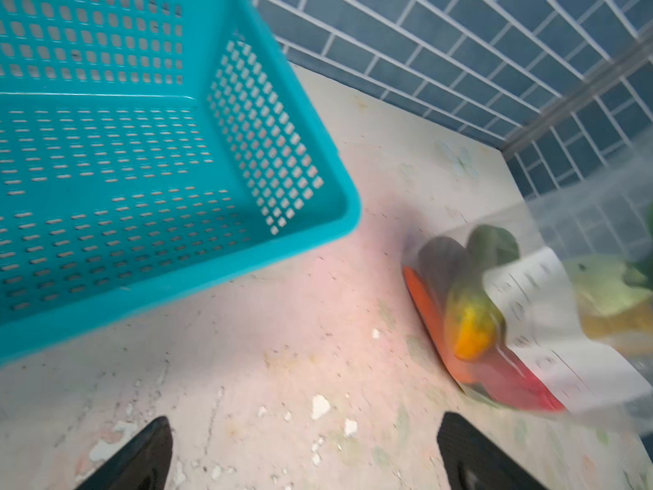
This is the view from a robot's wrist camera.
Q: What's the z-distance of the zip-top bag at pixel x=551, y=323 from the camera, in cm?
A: around 23.1 cm
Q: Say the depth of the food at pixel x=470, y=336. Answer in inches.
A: around 10.7 in
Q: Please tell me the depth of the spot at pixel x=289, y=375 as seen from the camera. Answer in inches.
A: around 9.3 in
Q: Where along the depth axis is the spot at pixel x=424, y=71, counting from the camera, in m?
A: around 0.557 m
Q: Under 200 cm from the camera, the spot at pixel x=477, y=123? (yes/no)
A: yes
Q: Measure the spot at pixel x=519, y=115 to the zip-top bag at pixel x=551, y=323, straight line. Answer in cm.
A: around 66.3 cm
